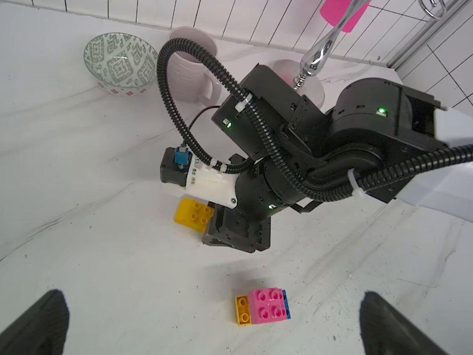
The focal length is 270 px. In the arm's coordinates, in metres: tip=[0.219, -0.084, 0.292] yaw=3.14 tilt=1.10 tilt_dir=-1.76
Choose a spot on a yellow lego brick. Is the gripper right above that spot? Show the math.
Yellow lego brick: at (241, 301)
Going straight down, the gripper lands at: (132, 335)
Offset right in the image ≈ 0.130 m
Offset up in the image ≈ 0.035 m
Image right, in the arm's axes = (cos(yaw), sin(yaw)) = (cos(3.14), sin(3.14)) = (-1.000, 0.002)
Image up, in the arm's axes = (-sin(yaw), cos(yaw)) = (-0.002, -1.000)
Move = offset right · image right + offset up · image up = 0.130 · (-1.000, 0.002) + 0.035 · (-0.002, -1.000) = (-0.130, -0.035) m
Target = tip + move = (0.219, -0.084) + (-0.130, -0.035) = (0.089, -0.119) m
Length of the move = √((-0.130)² + (-0.035)²) = 0.135 m
Lined up (within 0.02 m)? 0.135 ≥ 0.02, so no
